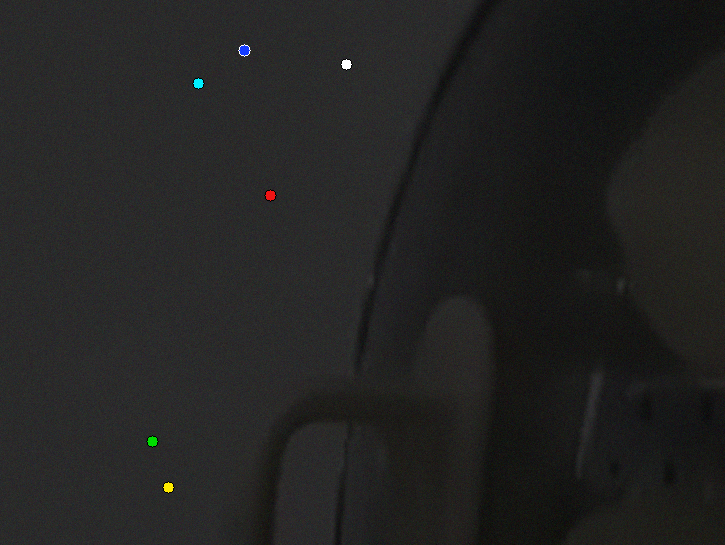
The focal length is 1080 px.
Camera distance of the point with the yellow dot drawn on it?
approx. 51.7 cm
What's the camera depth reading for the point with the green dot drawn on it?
approx. 51.8 cm
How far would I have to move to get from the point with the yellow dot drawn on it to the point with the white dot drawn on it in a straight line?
approx. 23.3 cm
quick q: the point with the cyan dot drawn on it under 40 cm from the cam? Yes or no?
no
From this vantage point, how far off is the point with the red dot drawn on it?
approx. 55.4 cm
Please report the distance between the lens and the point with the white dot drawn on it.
approx. 57.4 cm
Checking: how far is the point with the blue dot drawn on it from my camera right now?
approx. 56.0 cm
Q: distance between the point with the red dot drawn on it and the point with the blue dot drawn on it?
approx. 7.5 cm
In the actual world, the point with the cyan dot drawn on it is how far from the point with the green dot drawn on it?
approx. 18.2 cm
